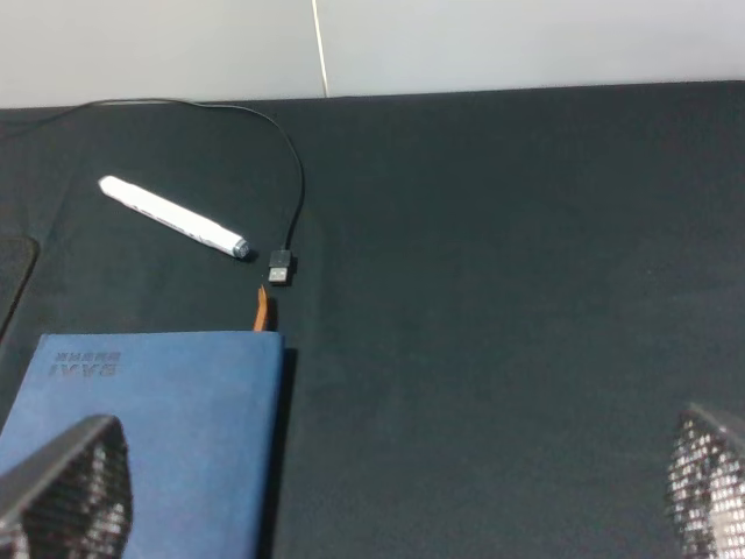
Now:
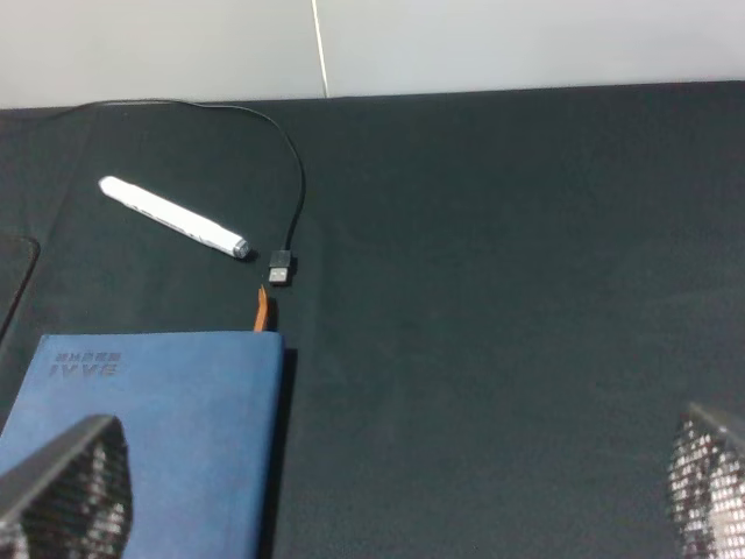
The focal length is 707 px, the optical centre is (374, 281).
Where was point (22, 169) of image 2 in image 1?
[22, 168]
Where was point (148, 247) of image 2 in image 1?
[148, 247]
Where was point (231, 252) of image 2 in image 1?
[230, 251]
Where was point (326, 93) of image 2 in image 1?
[326, 93]
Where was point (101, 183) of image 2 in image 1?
[101, 183]
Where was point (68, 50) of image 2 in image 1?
[67, 50]
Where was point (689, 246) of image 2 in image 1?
[690, 246]
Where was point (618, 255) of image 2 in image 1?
[619, 255]
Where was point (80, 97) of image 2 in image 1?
[80, 96]
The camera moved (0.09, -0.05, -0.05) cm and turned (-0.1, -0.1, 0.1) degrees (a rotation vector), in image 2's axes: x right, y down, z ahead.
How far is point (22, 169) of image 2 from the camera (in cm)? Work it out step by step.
Match in image 1: (22, 168)
Lens distortion: small
Corrected for the turn = (22, 168) rotated by (0.1, 0.1, -0.1) degrees = (23, 167)
Shift in y = 167 − 169 = -2 px, too small to triangulate
Estimated depth ≈ 61.6 cm
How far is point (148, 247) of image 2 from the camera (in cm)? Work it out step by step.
Match in image 1: (148, 247)
Lens distortion: small
Corrected for the turn = (148, 247) rotated by (0.1, 0.1, -0.1) degrees = (149, 246)
Shift in x = 149 − 148 = 1 px, too small to triangulate
Estimated depth ≈ 54.1 cm
